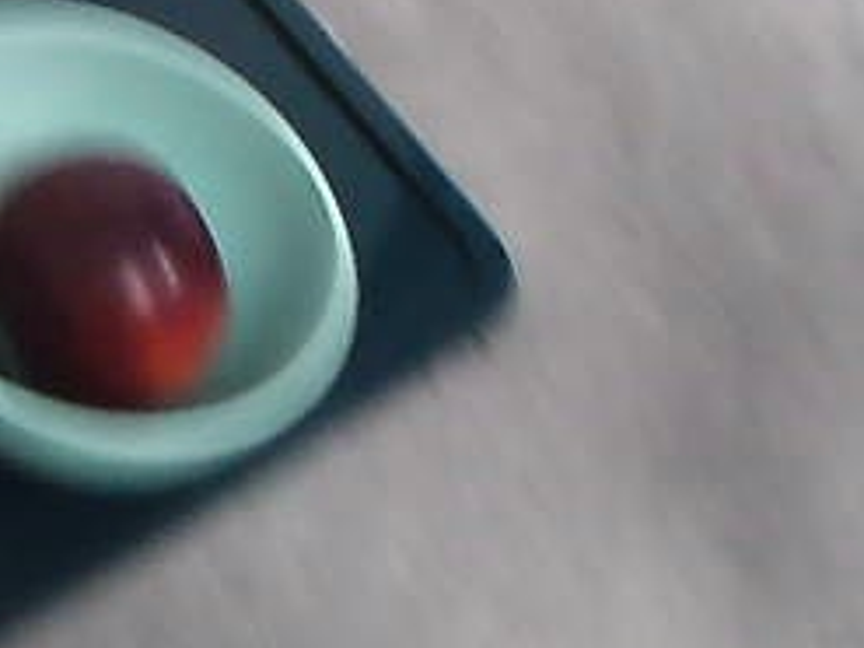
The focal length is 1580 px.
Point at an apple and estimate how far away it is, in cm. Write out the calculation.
Location: (99, 253)
Edge pixels: (45, 170), (170, 401)
Apparent size = sqrt((170 - 45)**2 + (401 - 170)**2) = 263 px
Actual size ~ 6.3 cm
Depth = focal length * actual size / apparent size = 1580 * 6.3 / 263 = 37.8 cm
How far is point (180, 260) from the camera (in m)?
0.38
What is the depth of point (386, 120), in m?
0.51
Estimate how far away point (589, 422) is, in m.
0.49
